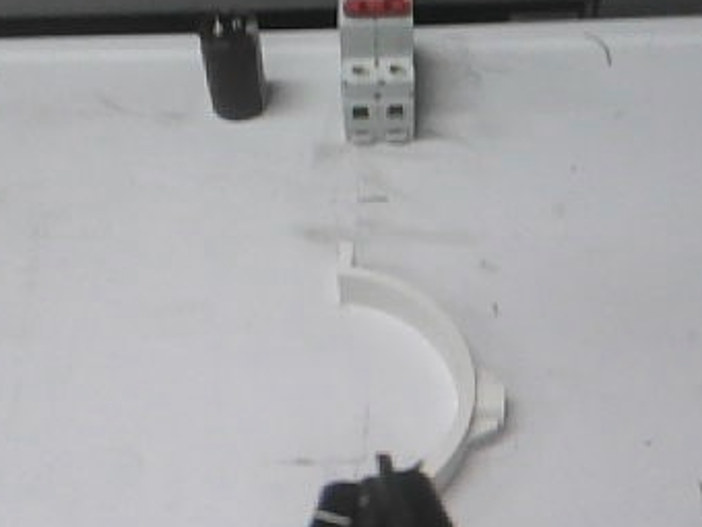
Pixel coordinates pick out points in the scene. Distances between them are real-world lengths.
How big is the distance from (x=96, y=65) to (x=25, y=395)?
21.4 cm

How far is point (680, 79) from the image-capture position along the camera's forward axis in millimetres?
532

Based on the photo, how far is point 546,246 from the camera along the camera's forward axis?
1.521ft

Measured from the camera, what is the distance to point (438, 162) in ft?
1.645

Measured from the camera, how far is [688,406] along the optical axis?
0.405 m

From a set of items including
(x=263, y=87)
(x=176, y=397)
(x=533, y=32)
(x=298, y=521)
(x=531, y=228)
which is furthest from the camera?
(x=533, y=32)

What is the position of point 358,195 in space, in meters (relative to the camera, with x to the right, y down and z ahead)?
(0.004, -0.033, 0.490)

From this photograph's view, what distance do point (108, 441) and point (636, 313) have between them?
22.8 centimetres

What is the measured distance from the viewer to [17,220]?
49.1cm

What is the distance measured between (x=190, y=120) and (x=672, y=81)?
0.824ft

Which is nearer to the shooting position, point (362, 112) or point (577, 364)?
point (577, 364)

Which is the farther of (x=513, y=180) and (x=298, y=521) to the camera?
(x=513, y=180)

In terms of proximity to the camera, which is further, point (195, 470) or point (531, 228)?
point (531, 228)

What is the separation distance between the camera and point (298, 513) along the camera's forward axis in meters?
0.385

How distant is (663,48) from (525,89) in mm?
82

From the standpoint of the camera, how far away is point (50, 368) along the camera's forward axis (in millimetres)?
433

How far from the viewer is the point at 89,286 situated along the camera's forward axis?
0.462 metres

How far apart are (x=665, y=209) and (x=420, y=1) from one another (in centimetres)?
19.1

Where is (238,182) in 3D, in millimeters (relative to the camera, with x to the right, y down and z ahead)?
(-55, -40, 500)

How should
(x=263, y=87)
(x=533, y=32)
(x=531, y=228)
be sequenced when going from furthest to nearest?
(x=533, y=32) > (x=263, y=87) > (x=531, y=228)

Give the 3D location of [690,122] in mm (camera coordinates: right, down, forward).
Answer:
(170, -70, 511)

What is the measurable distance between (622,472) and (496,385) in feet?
0.189

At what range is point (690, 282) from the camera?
0.446m
